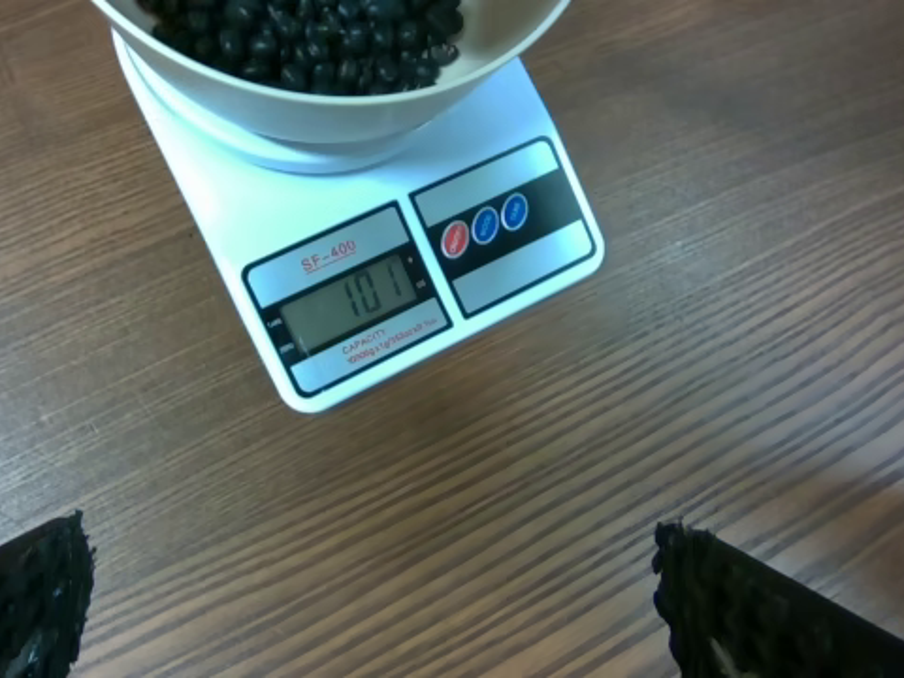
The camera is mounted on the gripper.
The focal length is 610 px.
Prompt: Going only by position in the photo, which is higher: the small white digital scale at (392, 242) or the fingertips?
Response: The small white digital scale at (392, 242)

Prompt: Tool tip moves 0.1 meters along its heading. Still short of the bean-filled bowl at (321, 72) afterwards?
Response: Yes

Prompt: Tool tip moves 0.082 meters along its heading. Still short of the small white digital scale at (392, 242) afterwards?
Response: Yes

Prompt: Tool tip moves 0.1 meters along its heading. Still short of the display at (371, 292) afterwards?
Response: Yes

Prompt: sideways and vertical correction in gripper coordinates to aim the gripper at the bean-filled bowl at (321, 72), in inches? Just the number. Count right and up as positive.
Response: -0.9, 2.5

